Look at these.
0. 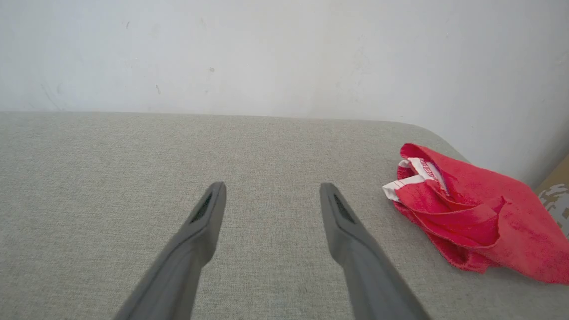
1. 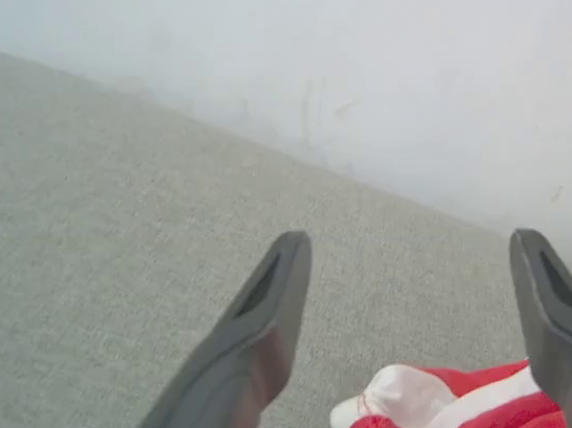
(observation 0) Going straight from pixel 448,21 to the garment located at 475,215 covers 0.45 m.
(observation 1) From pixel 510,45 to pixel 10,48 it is 0.48 m.
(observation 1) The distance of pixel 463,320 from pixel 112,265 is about 0.18 m.
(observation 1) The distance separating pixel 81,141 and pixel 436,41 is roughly 0.28 m.
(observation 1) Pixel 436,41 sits 0.42 m from the camera.
